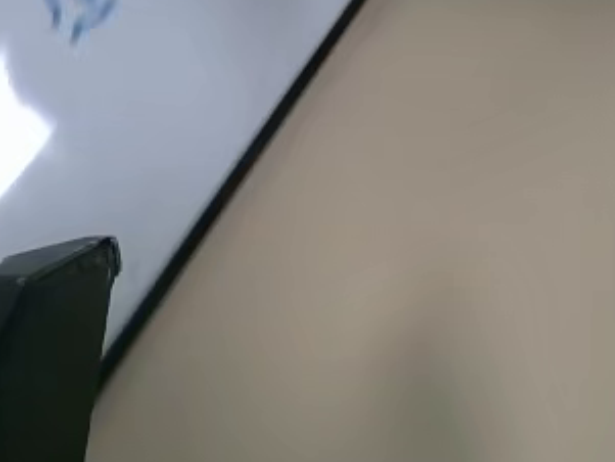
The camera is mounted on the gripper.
I need to know: is the spot at column 31, row 80 over 3 inches from the camera? Return a boolean.
True

I need to know: is the spot at column 35, row 23 over 3.2 inches from the camera? Return a boolean.
True

I need to know: is the spot at column 346, row 13 over 8 inches from the camera? Return a boolean.
True

I need to know: is the spot at column 475, row 407 over 5 inches from the camera? Return a boolean.
True

